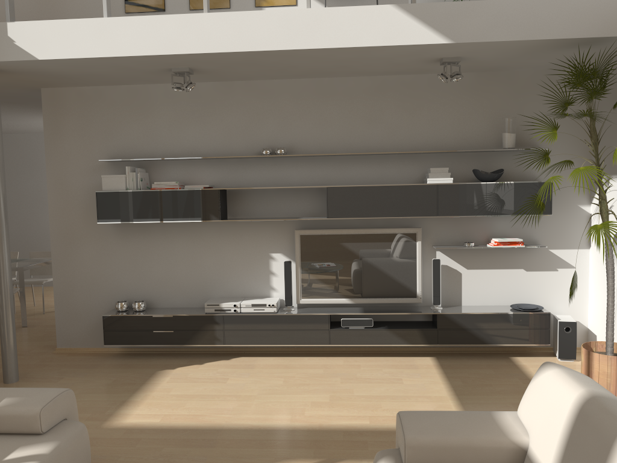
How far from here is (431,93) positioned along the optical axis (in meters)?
5.10

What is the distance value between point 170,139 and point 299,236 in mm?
1603

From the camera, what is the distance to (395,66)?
4.74 metres

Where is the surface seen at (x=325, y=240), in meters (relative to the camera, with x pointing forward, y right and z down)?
(5.20, 0.16, 0.08)

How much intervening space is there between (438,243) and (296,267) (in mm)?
1408

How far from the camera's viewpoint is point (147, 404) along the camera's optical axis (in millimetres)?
4139

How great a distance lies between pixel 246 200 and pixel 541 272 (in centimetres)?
296

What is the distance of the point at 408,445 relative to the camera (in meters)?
2.29

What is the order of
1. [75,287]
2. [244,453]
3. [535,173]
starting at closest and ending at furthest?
[244,453], [535,173], [75,287]

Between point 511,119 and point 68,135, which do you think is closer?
point 511,119

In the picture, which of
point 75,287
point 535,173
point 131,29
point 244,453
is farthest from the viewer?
point 75,287

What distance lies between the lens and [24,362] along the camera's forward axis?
5.25 meters

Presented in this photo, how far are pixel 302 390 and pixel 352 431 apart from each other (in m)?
0.83

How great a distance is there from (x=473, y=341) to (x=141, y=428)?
118 inches

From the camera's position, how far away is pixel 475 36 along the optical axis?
3978 mm

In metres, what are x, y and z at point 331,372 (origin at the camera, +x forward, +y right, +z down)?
(4.76, 0.21, 1.26)

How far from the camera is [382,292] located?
5197 mm

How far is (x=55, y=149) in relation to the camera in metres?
5.39

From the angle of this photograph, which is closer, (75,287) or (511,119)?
(511,119)

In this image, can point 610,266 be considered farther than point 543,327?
No

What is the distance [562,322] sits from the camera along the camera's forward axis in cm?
490

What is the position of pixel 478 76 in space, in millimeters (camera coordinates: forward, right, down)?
(5057, 1605, -1463)

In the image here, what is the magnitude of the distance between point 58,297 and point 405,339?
3.54m
